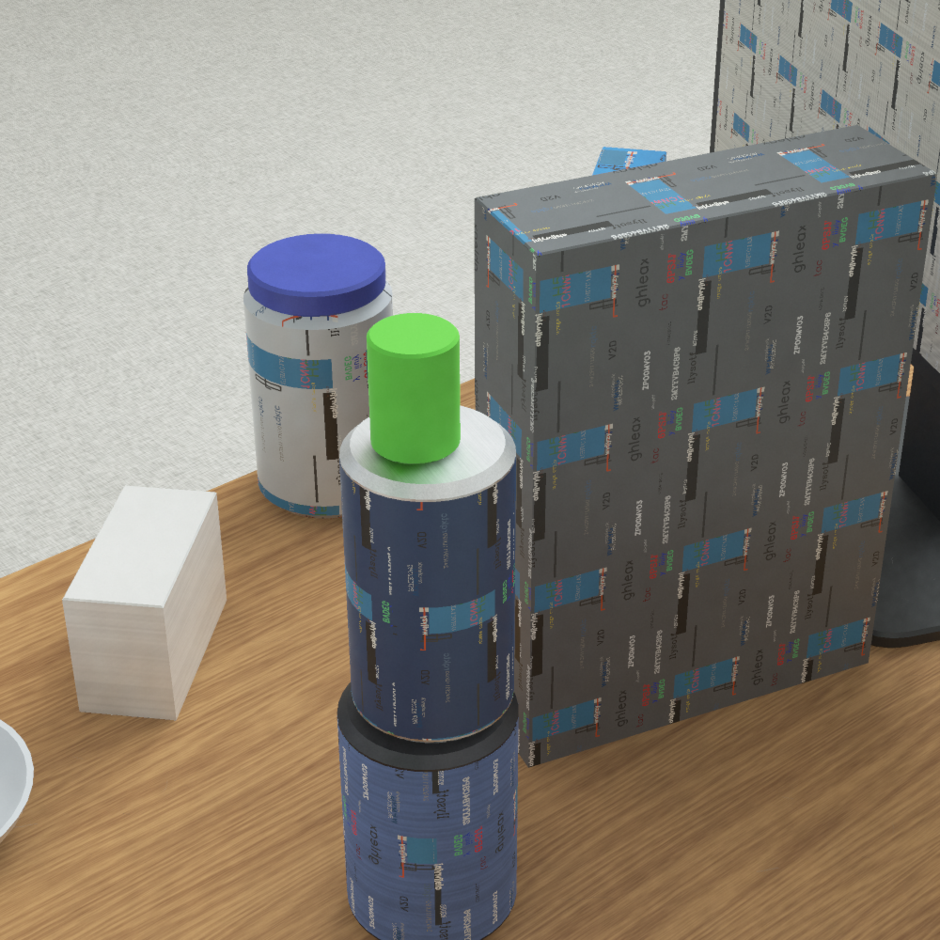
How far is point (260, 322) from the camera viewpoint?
0.997 m

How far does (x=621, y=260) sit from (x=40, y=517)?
1605 millimetres

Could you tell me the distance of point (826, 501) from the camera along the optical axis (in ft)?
2.860

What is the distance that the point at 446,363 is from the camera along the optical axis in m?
0.657

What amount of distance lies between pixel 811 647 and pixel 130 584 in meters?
0.337

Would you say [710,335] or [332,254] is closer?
[710,335]

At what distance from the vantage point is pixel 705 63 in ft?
11.591

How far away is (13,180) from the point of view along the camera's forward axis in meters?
3.085

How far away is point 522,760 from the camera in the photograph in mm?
884

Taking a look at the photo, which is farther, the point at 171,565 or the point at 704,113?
the point at 704,113

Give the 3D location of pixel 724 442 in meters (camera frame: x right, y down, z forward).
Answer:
(0.114, -0.012, 0.825)

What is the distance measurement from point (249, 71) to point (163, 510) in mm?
2696

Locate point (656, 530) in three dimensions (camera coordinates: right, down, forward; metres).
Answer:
(0.084, 0.027, 0.835)

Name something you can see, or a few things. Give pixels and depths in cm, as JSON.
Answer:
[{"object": "box", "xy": [697, 422], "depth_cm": 81.3}, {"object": "can", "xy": [429, 828], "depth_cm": 73.9}]

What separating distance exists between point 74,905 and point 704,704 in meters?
0.314

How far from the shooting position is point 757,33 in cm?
114.4

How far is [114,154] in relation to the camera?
3.177 m
